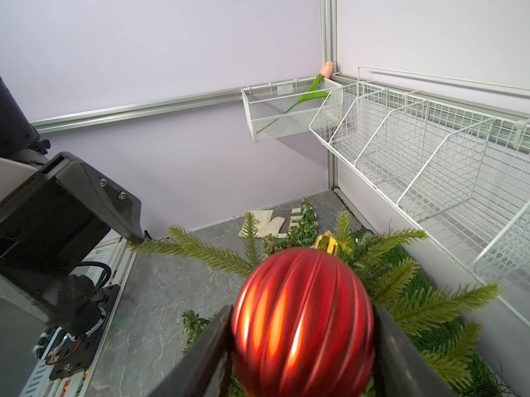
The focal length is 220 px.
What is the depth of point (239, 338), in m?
0.07
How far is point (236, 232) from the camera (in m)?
0.75
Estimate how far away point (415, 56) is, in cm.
41.3
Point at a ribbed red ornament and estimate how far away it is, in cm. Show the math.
Location: (302, 314)
Edges: (231, 323), (372, 323)
Size in the image = 372 - 231 = 141 px
Actual size ~ 4.7 cm
Depth = focal length * actual size / size in the image = 220 * 4.7 / 141 = 7.3 cm
